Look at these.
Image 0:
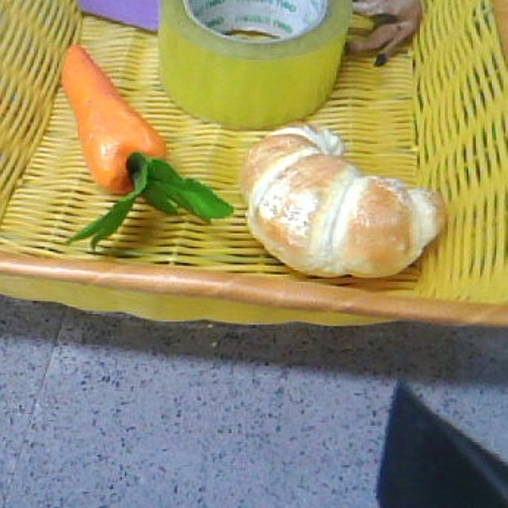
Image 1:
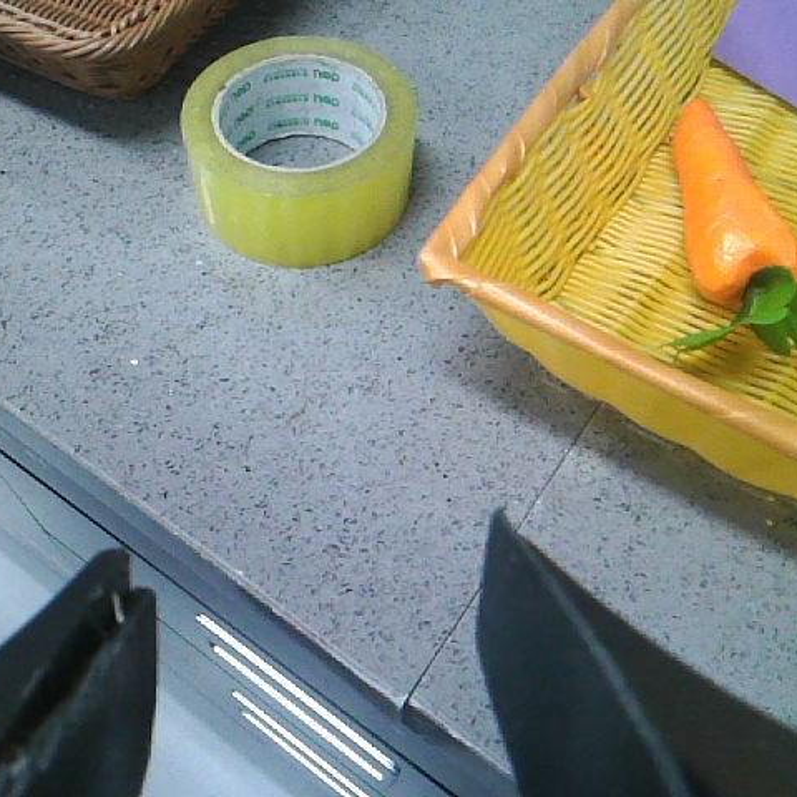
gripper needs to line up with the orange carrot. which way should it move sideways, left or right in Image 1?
Right
